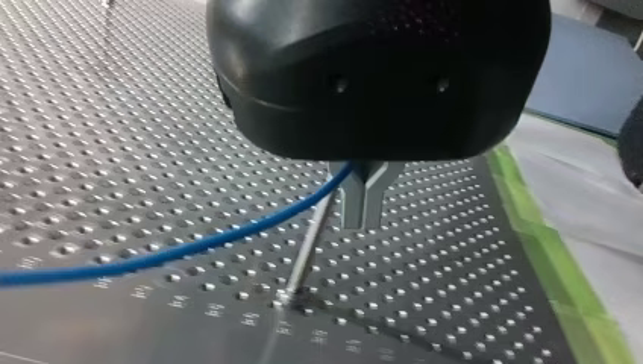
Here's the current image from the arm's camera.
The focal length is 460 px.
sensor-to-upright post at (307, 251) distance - 256 mm
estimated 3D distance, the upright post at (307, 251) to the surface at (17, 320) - 141 mm
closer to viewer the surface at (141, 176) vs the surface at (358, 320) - the surface at (358, 320)
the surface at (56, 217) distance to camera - 276 mm
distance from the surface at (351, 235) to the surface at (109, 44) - 378 mm
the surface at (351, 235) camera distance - 346 mm
